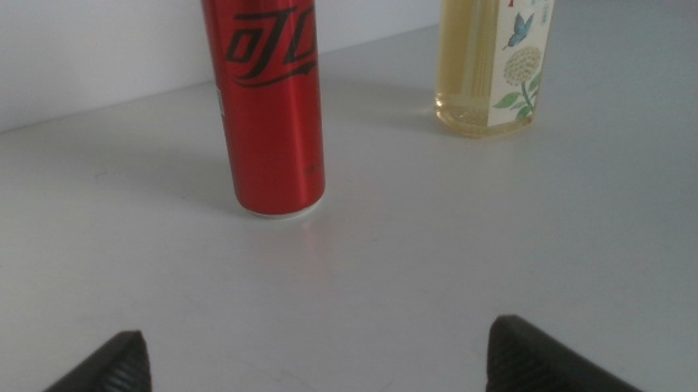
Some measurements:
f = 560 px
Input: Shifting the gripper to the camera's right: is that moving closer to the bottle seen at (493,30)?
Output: yes
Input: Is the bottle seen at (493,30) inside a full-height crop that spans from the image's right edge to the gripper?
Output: yes
